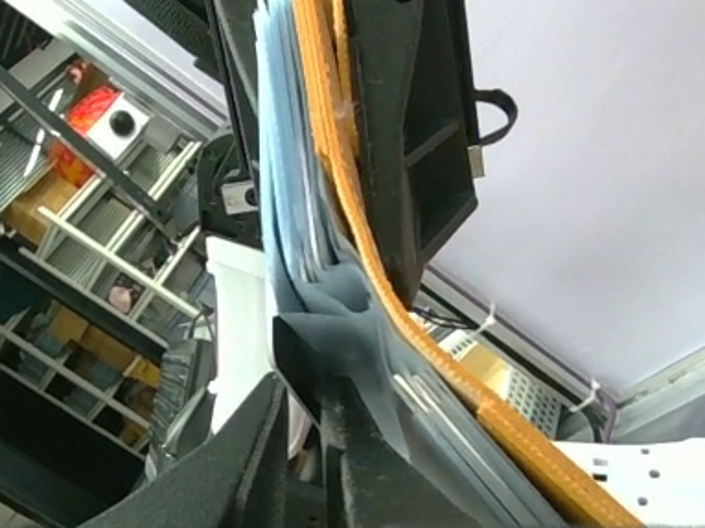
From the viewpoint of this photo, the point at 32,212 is 172.1 inches away.
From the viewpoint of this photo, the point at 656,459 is 17.4 inches away.
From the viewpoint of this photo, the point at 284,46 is 6.1 inches away.
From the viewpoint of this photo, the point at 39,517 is 155.6 inches away.
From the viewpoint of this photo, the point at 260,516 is 3.6 inches away.
